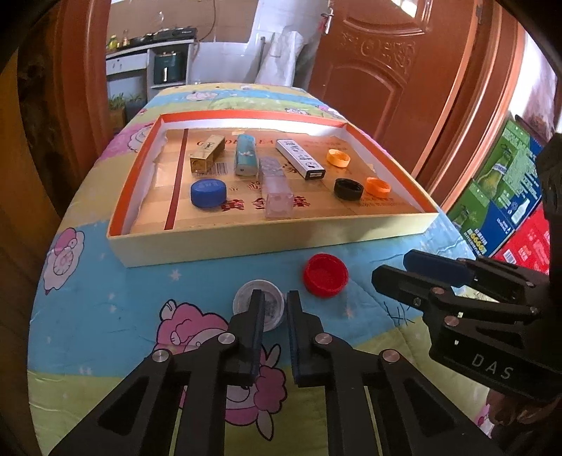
What depth does the camera see the quilt at pixel 105,298 at? Use a full sentence.
The distance from the camera to the quilt at pixel 105,298 is 10.8 cm.
What depth does the camera see the point at 266,416 at? Use a full sentence.
The distance from the camera to the point at 266,416 is 8.9 cm.
What depth does the camera see the point at 178,253 at? Use a full sentence.
The distance from the camera to the point at 178,253 is 12.9 cm.
What depth does the camera see the point at 140,265 at? Use a full sentence.
The distance from the camera to the point at 140,265 is 12.7 cm.
What depth does the camera see the point at 148,92 at? Use a full sentence.
The distance from the camera to the point at 148,92 is 120.7 cm.
What depth does the camera see the point at 445,309 at? Use a full sentence.
The distance from the camera to the point at 445,309 is 7.5 cm.
